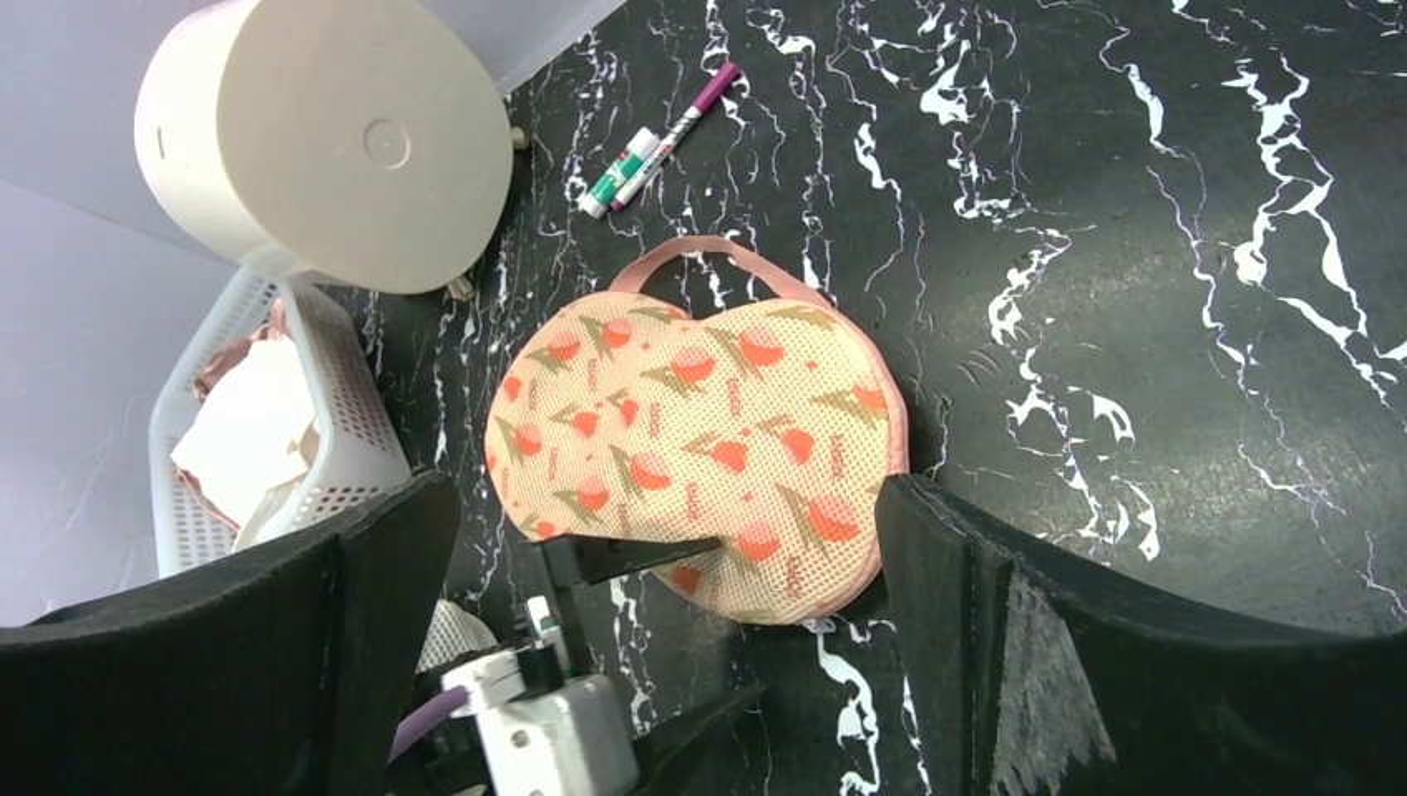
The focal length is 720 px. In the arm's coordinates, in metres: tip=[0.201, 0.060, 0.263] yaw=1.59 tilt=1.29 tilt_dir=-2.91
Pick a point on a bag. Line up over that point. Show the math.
Bag: pixel (664, 498)
Where the gripper would land: (993, 583)
Gap right in the image ≈ -0.166 m
Gap up in the image ≈ 0.056 m
Image right, in the arm's axes = (cos(yaw), sin(yaw)) = (cos(1.59), sin(1.59)) = (-0.019, 1.000)
Image up, in the arm's axes = (-sin(yaw), cos(yaw)) = (-1.000, -0.019)
Move = gap right × image right + gap up × image up = -0.166 × (-0.019, 1.000) + 0.056 × (-1.000, -0.019) = (-0.053, -0.167) m
Goal = tip + move = (0.201, 0.060) + (-0.053, -0.167) = (0.148, -0.107) m
Distance to move = √((-0.053)² + (-0.167)²) = 0.175 m
Lined up before moving (within 0.02 m)? 0.175 ≥ 0.02, so no
